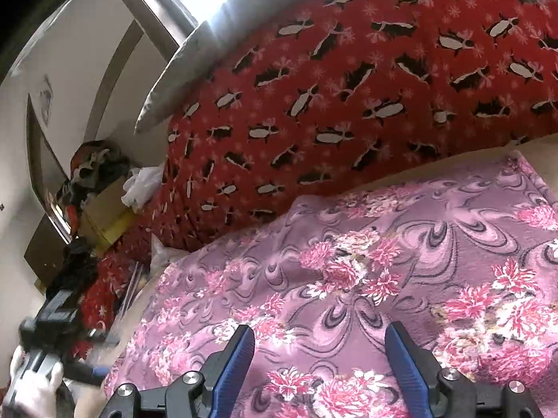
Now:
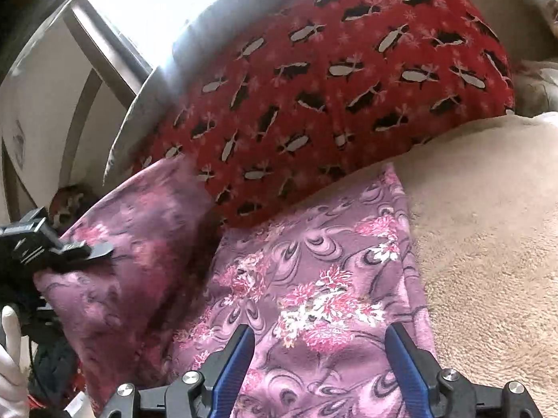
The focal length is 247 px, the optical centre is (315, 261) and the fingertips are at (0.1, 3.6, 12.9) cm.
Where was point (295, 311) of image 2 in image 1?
[468, 328]
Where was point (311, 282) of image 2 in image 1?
[485, 284]
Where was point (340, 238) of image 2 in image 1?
[504, 225]
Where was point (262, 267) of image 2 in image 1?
[382, 253]
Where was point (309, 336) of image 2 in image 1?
[498, 368]
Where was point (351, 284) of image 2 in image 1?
[538, 287]
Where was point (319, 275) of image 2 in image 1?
[493, 273]
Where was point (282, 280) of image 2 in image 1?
[434, 277]
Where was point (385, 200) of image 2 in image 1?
[530, 189]
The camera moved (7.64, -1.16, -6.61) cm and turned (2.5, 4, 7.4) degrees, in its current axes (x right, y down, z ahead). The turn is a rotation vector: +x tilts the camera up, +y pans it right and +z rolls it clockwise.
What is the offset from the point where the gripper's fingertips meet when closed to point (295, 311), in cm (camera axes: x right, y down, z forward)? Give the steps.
Same point in image 1: (468, 328)
Lens distortion: too large to triangulate
Depth ~ 15.9 cm
Right of the camera = (x - centre x) * depth / focal length = (295 - 315) * 15.9 / 247 = -1.3 cm
Down from the camera = (y - centre y) * depth / focal length = (311 - 261) * 15.9 / 247 = 3.2 cm
From the fingertips = (right, down, depth) - fingertips = (-1.3, 3.2, 15.9) - (0.1, 3.6, 12.9) = (-1.4, -0.4, 3.0) cm
Is that point where the fingertips would close? no
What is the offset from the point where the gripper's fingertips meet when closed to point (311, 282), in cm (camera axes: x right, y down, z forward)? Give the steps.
Same point in image 1: (485, 284)
Lens distortion: too large to triangulate
Depth ~ 17.0 cm
Right of the camera = (x - centre x) * depth / focal length = (311 - 315) * 17.0 / 247 = -0.3 cm
Down from the camera = (y - centre y) * depth / focal length = (282 - 261) * 17.0 / 247 = 1.4 cm
From the fingertips = (right, down, depth) - fingertips = (-0.3, 1.4, 17.0) - (0.1, 3.6, 12.9) = (-0.4, -2.2, 4.1) cm
Is that point where the fingertips would close? no
